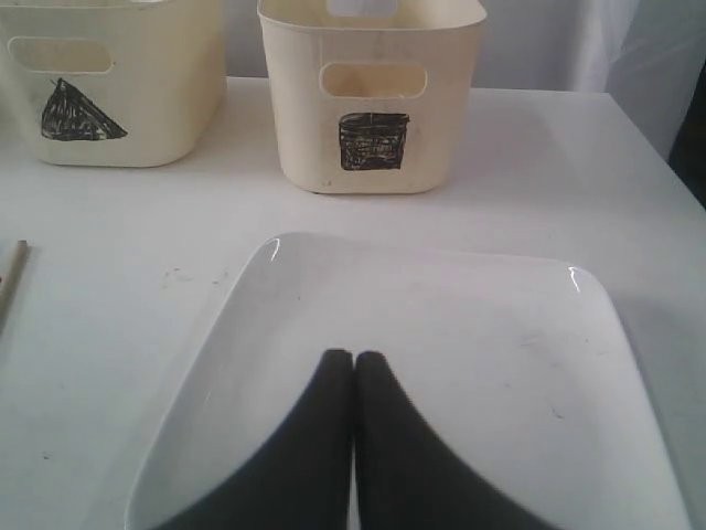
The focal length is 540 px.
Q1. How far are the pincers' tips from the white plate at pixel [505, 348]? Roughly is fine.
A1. 10 in

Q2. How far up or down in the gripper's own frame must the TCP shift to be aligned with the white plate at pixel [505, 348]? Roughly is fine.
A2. 4 in down

